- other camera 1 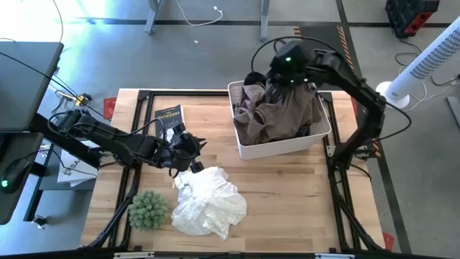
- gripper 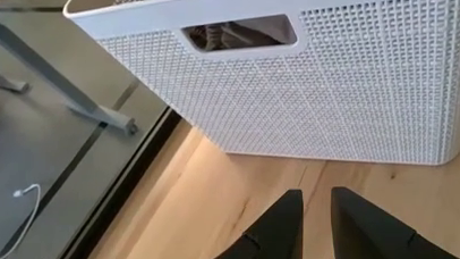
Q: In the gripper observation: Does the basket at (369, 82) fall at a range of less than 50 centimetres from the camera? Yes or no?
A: yes
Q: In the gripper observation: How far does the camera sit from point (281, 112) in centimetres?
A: approximately 31 centimetres
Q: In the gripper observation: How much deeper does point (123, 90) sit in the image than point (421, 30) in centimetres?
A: approximately 215 centimetres
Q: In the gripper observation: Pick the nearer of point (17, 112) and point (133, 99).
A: point (133, 99)
